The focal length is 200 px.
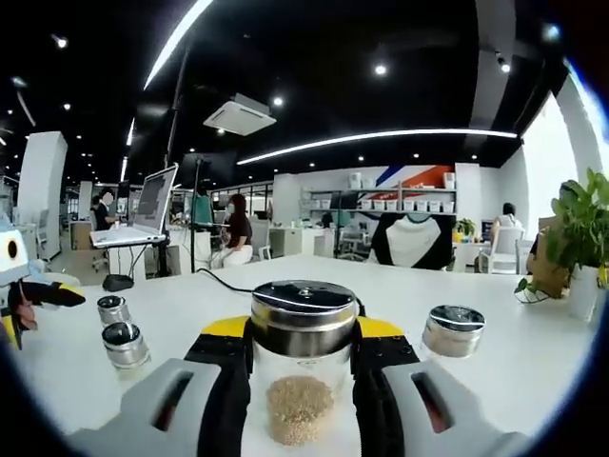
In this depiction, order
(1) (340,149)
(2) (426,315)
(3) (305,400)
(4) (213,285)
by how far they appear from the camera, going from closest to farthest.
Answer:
(3) (305,400) < (2) (426,315) < (4) (213,285) < (1) (340,149)

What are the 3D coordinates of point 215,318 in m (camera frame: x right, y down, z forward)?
(-0.164, 0.171, 0.327)

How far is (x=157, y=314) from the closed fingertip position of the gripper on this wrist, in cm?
35.5

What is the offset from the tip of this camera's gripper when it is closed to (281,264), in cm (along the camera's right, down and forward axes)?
(-10.2, 10.1, 72.5)

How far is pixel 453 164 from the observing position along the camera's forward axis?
365.7 centimetres

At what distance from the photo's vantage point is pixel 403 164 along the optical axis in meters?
4.571

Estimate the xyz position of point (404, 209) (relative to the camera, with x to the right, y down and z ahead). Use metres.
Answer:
(2.413, -0.426, 4.281)

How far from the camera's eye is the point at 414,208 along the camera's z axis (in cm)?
414.5

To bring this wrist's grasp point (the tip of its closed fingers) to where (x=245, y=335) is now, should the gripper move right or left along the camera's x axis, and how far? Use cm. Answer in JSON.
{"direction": "left", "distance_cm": 3.8}

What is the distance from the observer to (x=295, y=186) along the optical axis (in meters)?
5.861

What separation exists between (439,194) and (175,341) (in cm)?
507.9

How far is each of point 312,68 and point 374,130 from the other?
216.0 centimetres

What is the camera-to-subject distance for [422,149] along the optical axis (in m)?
4.108

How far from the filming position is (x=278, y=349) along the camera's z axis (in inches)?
3.23

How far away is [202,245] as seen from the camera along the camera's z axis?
1965 millimetres

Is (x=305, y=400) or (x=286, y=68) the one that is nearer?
(x=305, y=400)

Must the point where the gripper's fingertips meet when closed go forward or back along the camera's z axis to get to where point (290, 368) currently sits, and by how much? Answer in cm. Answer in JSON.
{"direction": "back", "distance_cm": 4.7}

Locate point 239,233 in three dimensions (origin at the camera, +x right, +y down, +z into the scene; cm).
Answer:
(-71.2, 6.5, 219.4)

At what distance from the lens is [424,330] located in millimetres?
123

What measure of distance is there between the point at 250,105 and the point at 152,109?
2.479 meters

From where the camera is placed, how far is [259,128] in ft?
10.319

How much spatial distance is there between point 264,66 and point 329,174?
3.887 metres

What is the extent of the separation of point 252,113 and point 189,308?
303.3cm

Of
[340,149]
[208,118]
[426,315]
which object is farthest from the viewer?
[340,149]

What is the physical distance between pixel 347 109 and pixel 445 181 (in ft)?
9.202

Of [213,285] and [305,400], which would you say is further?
[213,285]

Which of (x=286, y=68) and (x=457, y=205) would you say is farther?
(x=457, y=205)
